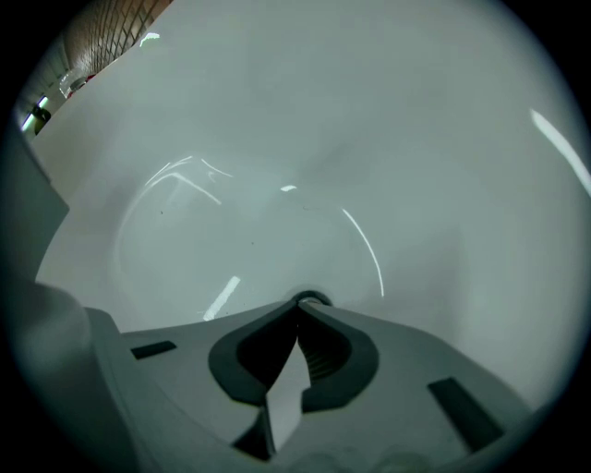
farther target (the spot at 199,267, the spot at 356,253) = the spot at 199,267
depth at the spot at 281,244 = 23.4 cm
range to the spot at 260,214 = 24.4 cm
the spot at 262,221 ↔ the spot at 199,267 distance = 16.9 cm
the spot at 272,263 to the spot at 281,244 straight line = 3.7 cm
